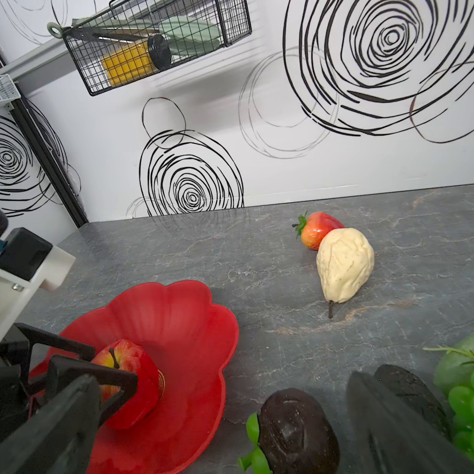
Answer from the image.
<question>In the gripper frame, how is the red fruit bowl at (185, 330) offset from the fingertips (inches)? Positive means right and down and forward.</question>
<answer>-1.8, 6.8, 7.8</answer>
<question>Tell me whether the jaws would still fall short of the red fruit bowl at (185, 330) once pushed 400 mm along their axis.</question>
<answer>No</answer>
